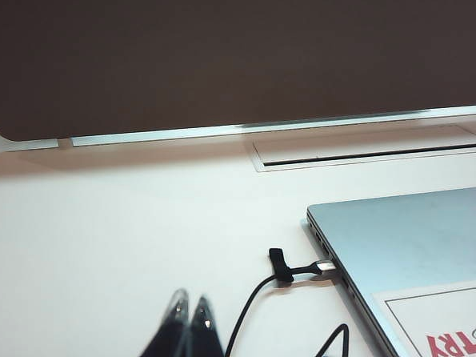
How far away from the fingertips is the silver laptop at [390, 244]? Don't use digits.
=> eleven inches
